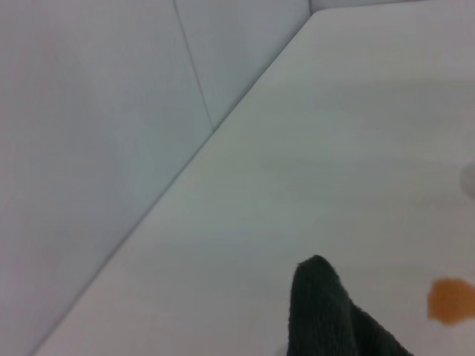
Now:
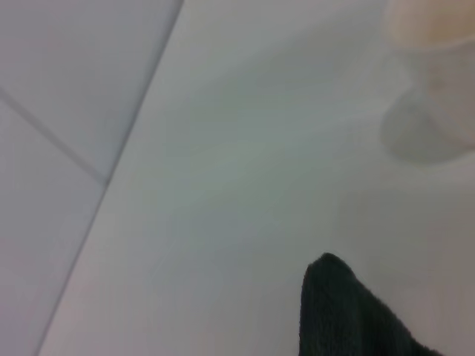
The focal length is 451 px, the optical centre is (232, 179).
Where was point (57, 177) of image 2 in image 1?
[191, 106]
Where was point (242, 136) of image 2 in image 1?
[346, 137]
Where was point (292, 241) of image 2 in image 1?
[372, 221]
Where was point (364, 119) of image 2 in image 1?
[454, 161]
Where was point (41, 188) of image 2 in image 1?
[180, 109]
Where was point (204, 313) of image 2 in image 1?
[287, 243]
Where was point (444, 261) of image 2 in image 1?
out of view
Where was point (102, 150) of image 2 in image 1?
[223, 102]
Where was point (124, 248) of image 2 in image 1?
[224, 179]
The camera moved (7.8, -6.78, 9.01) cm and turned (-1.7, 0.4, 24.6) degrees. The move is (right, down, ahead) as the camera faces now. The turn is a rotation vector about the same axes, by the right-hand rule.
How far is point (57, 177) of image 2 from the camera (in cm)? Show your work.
In image 1: (191, 106)
Lens distortion: small
Without the rotation = (191, 106) rotated by (1.7, -0.4, -24.6) degrees = (158, 117)
Shift in x = 158 - 57 = 101 px
Pixels from centre = 158 - 232 = -74 px
Depth = (focal length × move right - pixels from centre × move ahead) / shift = (451 × 7.8 - (-74) × 9.01) / 101 = (3517.8 - (-666.74)) / 101 = 4184.54 / 101 = 41.4 cm
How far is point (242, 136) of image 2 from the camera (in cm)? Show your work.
In image 1: (346, 137)
Lens distortion: small
Without the rotation = (346, 137) rotated by (1.7, -0.4, -24.6) degrees = (313, 81)
Shift in x = 313 - 242 = 71 px
Pixels from centre = 313 - 232 = 81 px
Depth = (focal length × move right - pixels from centre × move ahead) / shift = (451 × 7.8 - 81 × 9.01) / 71 = (3517.8 - 729.81) / 71 = 2787.99 / 71 = 39.3 cm
